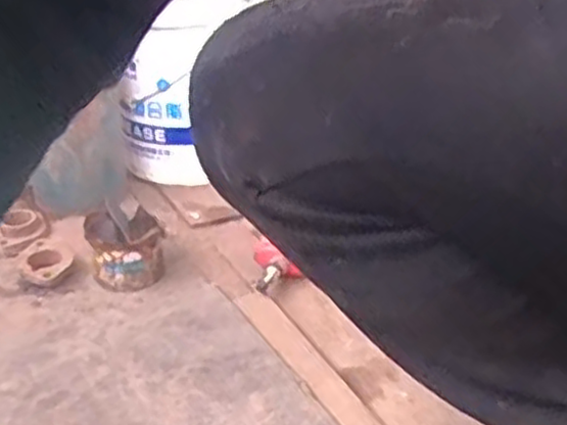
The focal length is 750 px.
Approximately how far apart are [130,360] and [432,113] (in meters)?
0.50

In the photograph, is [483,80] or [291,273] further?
[291,273]

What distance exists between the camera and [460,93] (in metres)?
0.48

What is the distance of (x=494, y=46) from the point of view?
48.6 centimetres

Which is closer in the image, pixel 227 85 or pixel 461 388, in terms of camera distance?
pixel 227 85

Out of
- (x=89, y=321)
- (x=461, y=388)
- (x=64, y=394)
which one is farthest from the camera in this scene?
(x=89, y=321)

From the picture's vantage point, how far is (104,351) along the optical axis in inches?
33.84

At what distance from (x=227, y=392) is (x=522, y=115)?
455 mm

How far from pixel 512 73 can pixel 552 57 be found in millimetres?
23

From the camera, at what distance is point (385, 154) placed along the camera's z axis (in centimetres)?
48.4

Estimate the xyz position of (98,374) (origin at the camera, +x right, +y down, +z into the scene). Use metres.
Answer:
(-0.212, 0.186, 0.820)

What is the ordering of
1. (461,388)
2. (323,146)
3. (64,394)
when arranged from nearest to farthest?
(323,146) < (461,388) < (64,394)

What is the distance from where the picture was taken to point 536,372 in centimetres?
52.9

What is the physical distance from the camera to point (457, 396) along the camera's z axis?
1.855 ft

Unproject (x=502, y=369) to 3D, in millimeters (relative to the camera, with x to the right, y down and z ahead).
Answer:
(147, 110, 537)

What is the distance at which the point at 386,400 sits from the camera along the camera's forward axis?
82.9 cm

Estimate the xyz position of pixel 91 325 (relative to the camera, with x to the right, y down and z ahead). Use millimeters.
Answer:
(-244, 143, 909)

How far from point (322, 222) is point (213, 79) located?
12.4 cm

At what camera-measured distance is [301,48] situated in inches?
19.73

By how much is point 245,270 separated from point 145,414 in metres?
0.33

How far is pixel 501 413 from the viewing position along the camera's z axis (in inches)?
22.02

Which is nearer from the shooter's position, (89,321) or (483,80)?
(483,80)

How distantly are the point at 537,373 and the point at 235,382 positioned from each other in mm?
371
